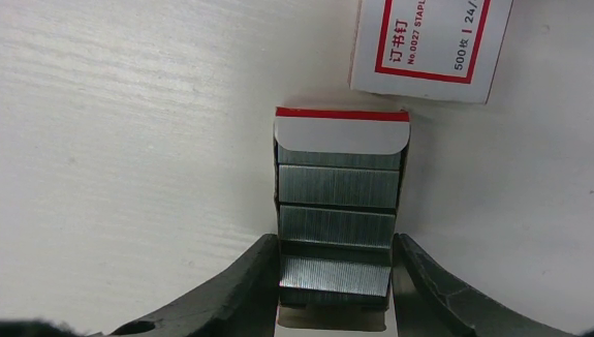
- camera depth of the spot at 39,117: 14.0 centimetres.
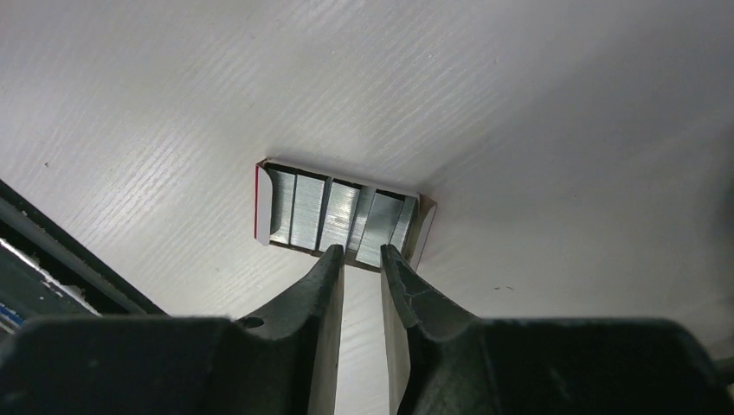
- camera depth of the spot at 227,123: 15.8 centimetres.
